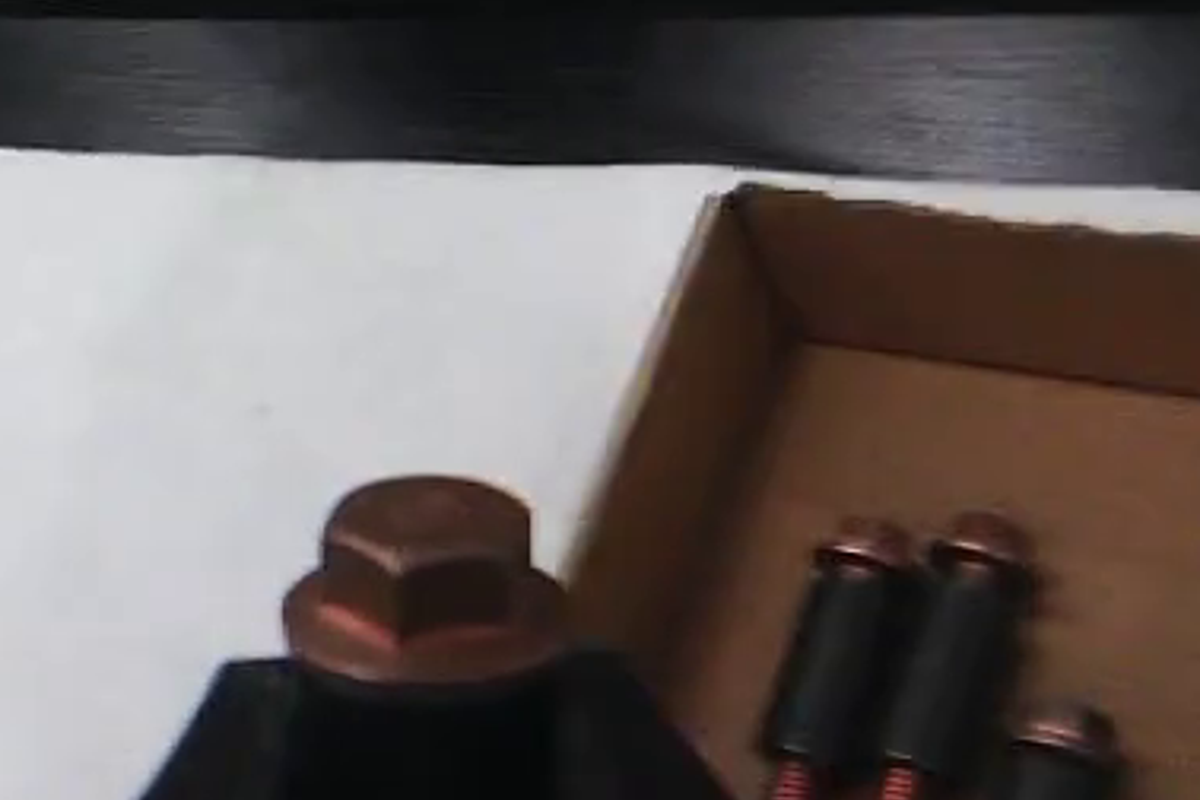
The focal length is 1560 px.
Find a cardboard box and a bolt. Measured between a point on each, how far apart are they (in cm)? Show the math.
Cardboard box: at (1188, 411), depth ≈ 28.3 cm
Bolt: at (963, 655), depth ≈ 26.5 cm
Difference in the image plane ≈ 6.2 cm
Depth difference = 28.3 - 26.5 = 1.8 cm
Total distance = √(difference in the image plane² + depth difference²) = √(6.2² + 1.8²) = 6.5 cm
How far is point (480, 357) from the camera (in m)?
0.346
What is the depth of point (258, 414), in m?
0.359
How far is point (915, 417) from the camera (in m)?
0.300
